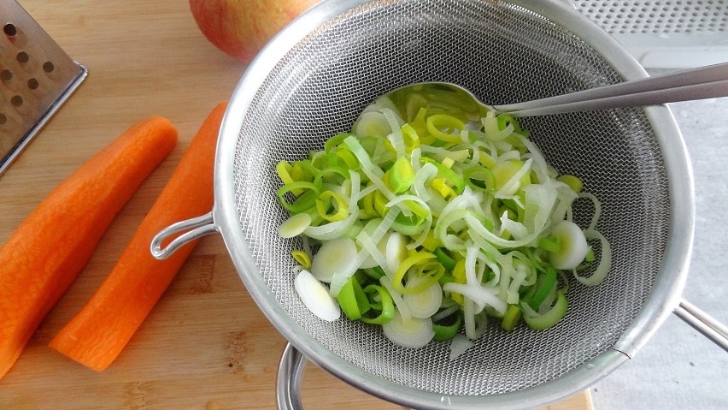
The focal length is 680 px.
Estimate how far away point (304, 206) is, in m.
0.312
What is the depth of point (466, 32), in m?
0.327
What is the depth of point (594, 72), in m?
0.306
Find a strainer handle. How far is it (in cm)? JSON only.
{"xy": [183, 239], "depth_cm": 26.5}
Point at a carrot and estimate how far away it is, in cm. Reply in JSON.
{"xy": [140, 264], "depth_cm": 32.0}
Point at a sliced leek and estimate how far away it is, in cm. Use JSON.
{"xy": [437, 224], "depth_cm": 29.7}
